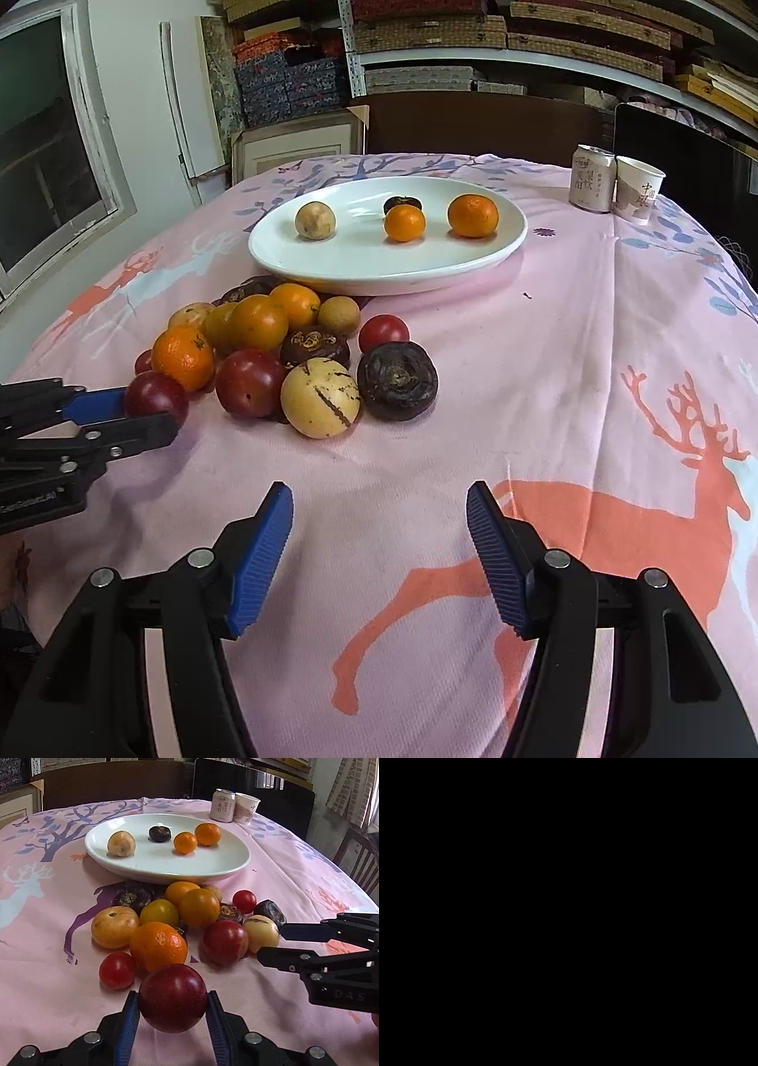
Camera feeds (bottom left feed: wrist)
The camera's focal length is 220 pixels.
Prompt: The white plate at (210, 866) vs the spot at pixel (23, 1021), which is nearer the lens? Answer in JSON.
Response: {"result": "spot at pixel (23, 1021)"}

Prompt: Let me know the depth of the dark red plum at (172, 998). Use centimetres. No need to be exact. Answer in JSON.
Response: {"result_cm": 10}

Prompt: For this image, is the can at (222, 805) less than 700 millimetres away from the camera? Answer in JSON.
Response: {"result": true}

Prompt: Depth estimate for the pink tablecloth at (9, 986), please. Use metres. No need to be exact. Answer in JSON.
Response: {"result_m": 0.13}

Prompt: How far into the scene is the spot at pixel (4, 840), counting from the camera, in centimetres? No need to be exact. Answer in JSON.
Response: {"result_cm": 37}

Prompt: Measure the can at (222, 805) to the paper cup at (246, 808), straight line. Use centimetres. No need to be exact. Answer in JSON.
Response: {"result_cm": 7}

